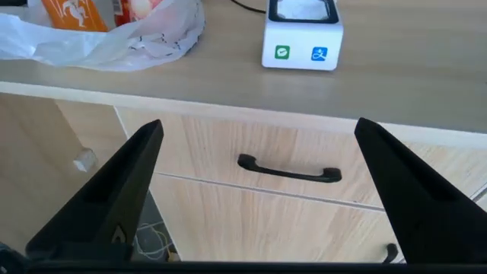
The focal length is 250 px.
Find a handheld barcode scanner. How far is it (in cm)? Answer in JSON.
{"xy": [303, 34], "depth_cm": 27.0}
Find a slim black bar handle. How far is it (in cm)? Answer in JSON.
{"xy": [330, 176], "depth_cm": 27.8}
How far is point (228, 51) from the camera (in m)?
0.35
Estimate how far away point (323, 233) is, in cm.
40.2
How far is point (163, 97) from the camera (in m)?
0.28
